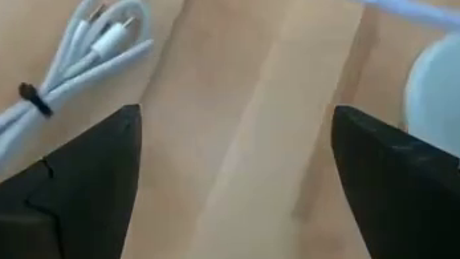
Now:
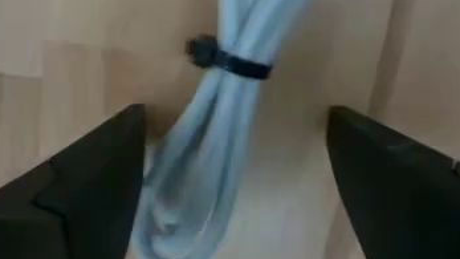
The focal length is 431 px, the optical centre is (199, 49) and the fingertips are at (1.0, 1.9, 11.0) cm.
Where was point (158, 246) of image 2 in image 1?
out of view
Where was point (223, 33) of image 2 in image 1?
[42, 85]
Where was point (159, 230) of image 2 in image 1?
out of view
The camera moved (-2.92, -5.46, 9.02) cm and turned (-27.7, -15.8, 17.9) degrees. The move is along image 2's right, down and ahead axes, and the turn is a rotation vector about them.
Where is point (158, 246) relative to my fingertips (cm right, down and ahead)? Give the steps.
Same point in image 1: out of view, so can't triangulate
Depth ~ 10.3 cm
Right of the camera = (x - centre x) * depth / focal length = (158 - 199) * 10.3 / 431 = -1.0 cm
Down from the camera = (y - centre y) * depth / focal length = (246 - 49) * 10.3 / 431 = 4.7 cm
From the fingertips = (right, down, depth) - fingertips = (-1.0, 4.7, 10.3) - (1.0, 1.9, 11.0) = (-2.0, 2.8, -0.7) cm
Would the fingertips close on that exact spot? no
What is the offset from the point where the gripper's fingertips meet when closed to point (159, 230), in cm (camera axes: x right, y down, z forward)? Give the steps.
Same point in image 1: out of view, so can't triangulate
Depth ~ 10.2 cm
Right of the camera = (x - centre x) * depth / focal length = (159 - 199) * 10.2 / 431 = -0.9 cm
Down from the camera = (y - centre y) * depth / focal length = (230 - 49) * 10.2 / 431 = 4.3 cm
From the fingertips = (right, down, depth) - fingertips = (-0.9, 4.3, 10.2) - (1.0, 1.9, 11.0) = (-1.9, 2.4, -0.8) cm
Would the fingertips close on that exact spot? no
